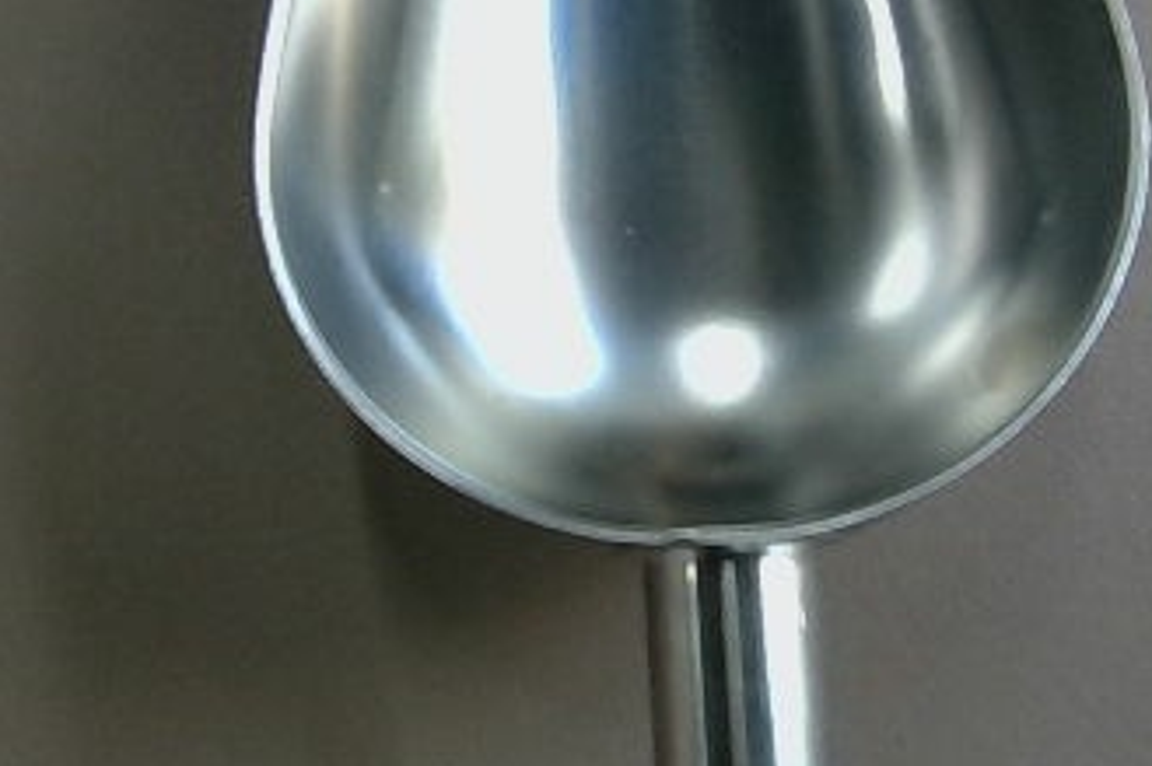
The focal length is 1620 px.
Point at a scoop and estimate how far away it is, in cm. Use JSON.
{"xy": [705, 138], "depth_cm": 19.7}
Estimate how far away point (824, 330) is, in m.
0.189
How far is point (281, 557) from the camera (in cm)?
21.4
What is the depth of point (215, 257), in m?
0.219
